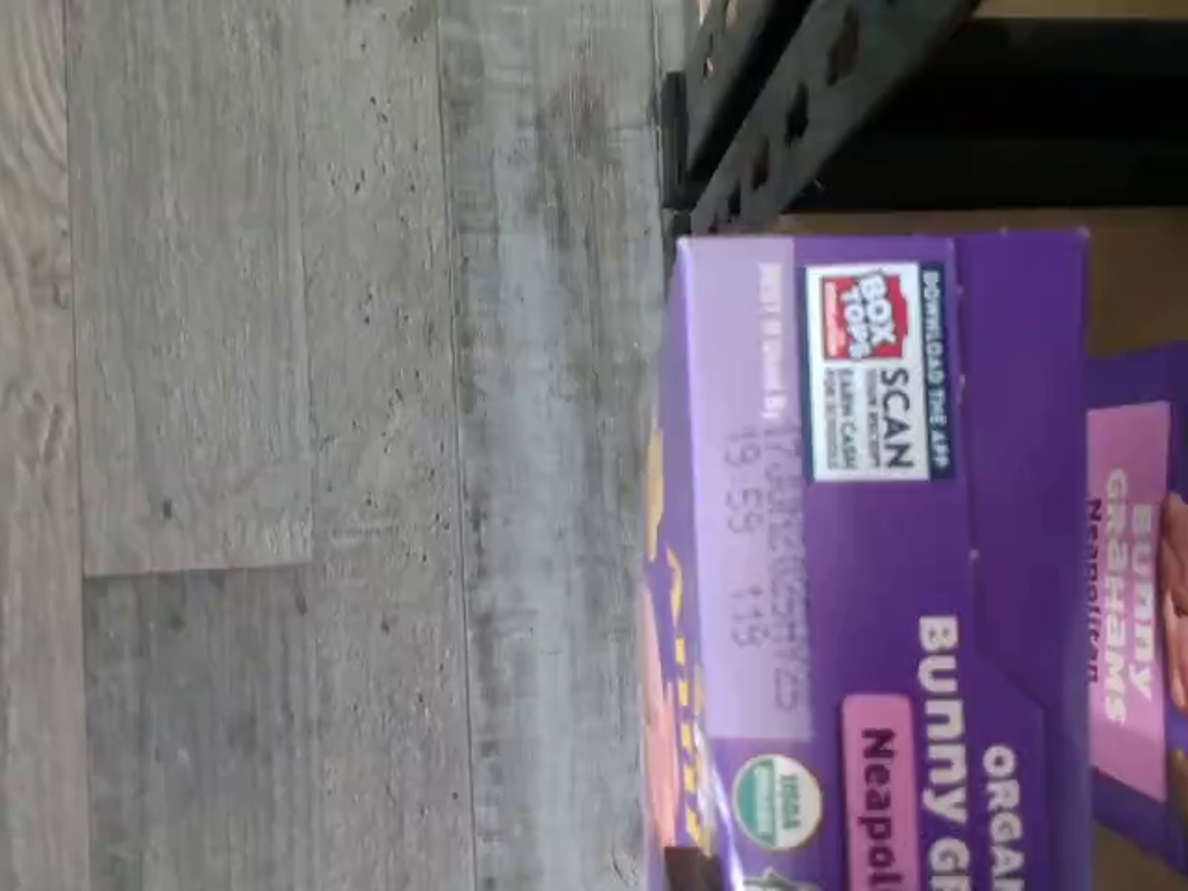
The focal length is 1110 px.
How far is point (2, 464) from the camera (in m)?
0.423
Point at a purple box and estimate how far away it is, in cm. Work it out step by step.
Location: (1136, 388)
Opposite edges: (1137, 353), (1137, 843)
Size in the image = 843 - 353 = 490 px
Physical size ≈ 13.4 cm
Depth = focal length * physical size / size in the image = 1110 * 13.4 / 490 = 30.4 cm
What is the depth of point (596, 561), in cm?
44.1
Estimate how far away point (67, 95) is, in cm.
43.0
